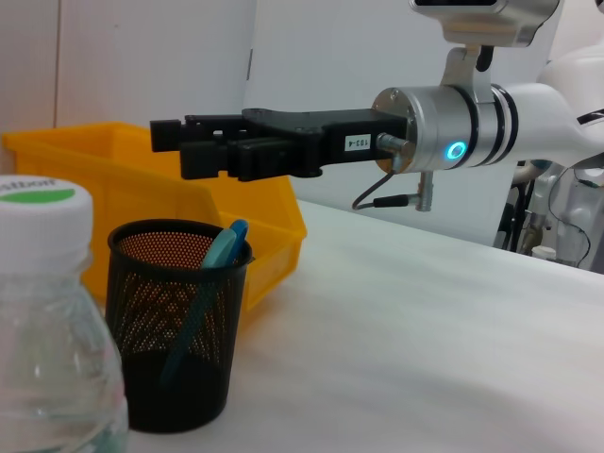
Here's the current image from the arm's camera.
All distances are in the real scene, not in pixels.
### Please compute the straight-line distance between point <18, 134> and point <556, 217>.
Close to 169.9cm.

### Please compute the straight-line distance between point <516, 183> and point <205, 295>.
Close to 146.8cm.

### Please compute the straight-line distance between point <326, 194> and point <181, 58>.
Close to 30.4cm.

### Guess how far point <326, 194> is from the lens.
That's 86.8cm.

